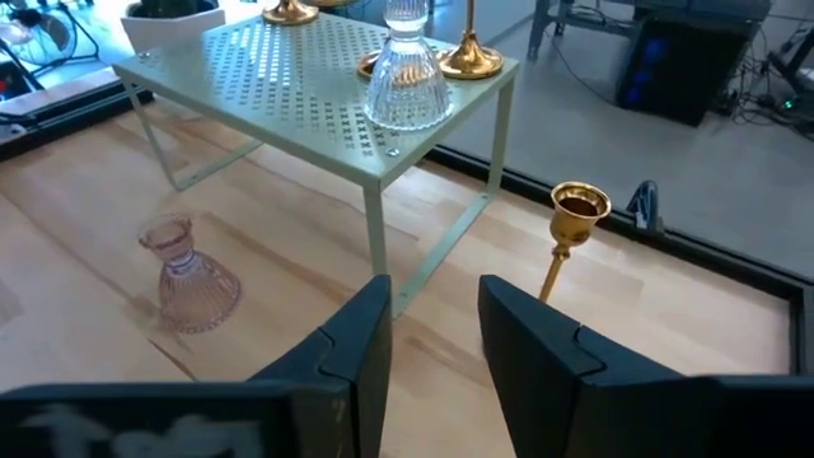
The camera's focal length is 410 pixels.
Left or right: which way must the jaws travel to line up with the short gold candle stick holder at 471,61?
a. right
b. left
a
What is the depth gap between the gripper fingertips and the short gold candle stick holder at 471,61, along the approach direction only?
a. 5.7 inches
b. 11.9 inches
b
